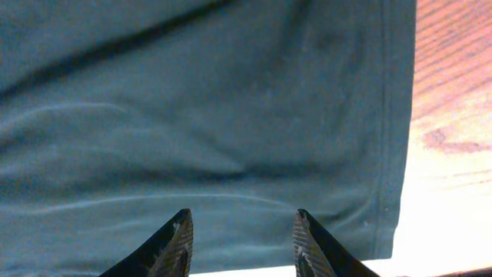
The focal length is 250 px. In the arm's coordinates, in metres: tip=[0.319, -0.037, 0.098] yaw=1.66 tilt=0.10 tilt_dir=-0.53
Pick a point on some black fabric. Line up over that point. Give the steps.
Black fabric: pixel (219, 108)
Spot straight below the gripper: (252, 113)
Error right in the image ≈ -0.025 m
Error up in the image ≈ 0.003 m
Image right, in the arm's axes = (cos(yaw), sin(yaw)) = (cos(1.66), sin(1.66)) = (-0.089, 0.996)
Image up, in the arm's axes = (-sin(yaw), cos(yaw)) = (-0.996, -0.089)
Move = error right × image right + error up × image up = -0.025 × (-0.089, 0.996) + 0.003 × (-0.996, -0.089) = (-0.001, -0.025) m
Target = tip + move = (0.319, -0.037) + (-0.001, -0.025) = (0.318, -0.062) m
Length of the move = √((-0.001)² + (-0.025)²) = 0.025 m
Lined up already (within 0.02 m)? 0.025 ≥ 0.02, so no
